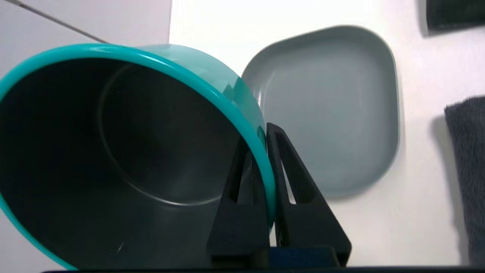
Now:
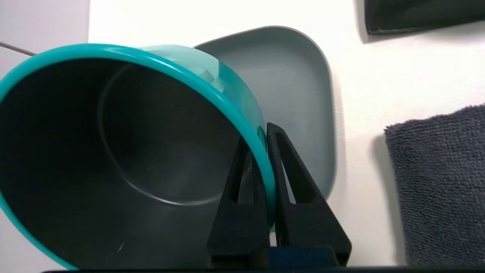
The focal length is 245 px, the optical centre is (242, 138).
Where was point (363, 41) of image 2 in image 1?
[424, 36]
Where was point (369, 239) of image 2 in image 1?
[428, 209]
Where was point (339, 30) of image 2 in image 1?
[400, 28]
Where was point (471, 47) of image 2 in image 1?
out of view
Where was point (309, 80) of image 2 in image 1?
[370, 72]
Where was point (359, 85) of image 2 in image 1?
[419, 75]
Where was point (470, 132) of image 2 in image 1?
out of view
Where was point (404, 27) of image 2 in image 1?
[466, 22]
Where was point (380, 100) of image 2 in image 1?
[440, 87]
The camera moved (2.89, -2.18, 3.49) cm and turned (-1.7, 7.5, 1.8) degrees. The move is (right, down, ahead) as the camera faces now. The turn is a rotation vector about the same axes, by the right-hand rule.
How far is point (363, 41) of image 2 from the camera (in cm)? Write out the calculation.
In image 1: (424, 36)
Lens distortion: small
Corrected for the turn = (424, 36) rotated by (1.7, -7.5, -1.8) degrees = (377, 31)
Disparity in x = 377 - 363 = 14 px
Pixels from centre = 377 - 242 = 135 px
Depth = (focal length * move right - pixels from centre * move ahead) / disparity = (245 * 2.89 - 135 * 3.49) / 14 = (708.05 - 471.15) / 14 = 236.9 / 14 = 16.9 cm
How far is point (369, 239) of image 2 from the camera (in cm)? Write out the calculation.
In image 1: (428, 209)
Lens distortion: small
Corrected for the turn = (428, 209) rotated by (1.7, -7.5, -1.8) degrees = (382, 191)
Disparity in y = 191 - 239 = -48 px
Pixels from centre = 191 - 138 = 53 px
Depth = (focal length * move down - pixels from centre * move ahead) / disparity = (245 * (-2.18) - 53 * 3.49) / (-48) = (-534.1 - 184.97) / (-48) = -719.07 / (-48) = 15.0 cm
